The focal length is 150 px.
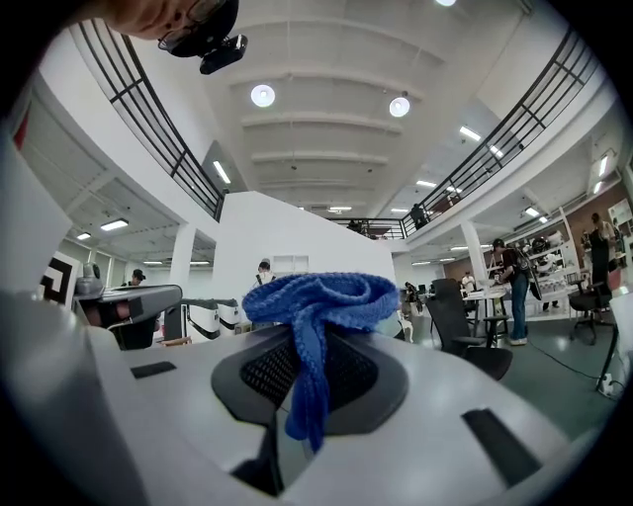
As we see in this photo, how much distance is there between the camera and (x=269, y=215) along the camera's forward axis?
3.14m

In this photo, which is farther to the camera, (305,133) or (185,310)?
(305,133)

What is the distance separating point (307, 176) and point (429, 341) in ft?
20.27

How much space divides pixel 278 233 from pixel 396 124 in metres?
4.76

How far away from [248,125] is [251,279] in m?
4.38

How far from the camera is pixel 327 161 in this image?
15.844 ft

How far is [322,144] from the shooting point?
168.18 inches

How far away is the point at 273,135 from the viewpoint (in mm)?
3874

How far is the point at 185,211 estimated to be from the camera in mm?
2064

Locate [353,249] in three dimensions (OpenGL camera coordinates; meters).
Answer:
(0.791, 0.031, -3.076)

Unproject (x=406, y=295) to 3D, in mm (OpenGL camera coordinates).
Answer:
(3224, -1577, -4765)

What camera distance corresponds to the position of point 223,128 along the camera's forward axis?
9.424 ft

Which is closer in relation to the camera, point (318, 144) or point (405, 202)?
point (318, 144)

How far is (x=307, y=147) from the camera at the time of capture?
14.327ft

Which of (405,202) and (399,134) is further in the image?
(405,202)

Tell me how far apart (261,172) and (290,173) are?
110.2 centimetres

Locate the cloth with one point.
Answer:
[323,299]

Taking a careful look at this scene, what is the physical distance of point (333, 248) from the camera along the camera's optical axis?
3.01 metres
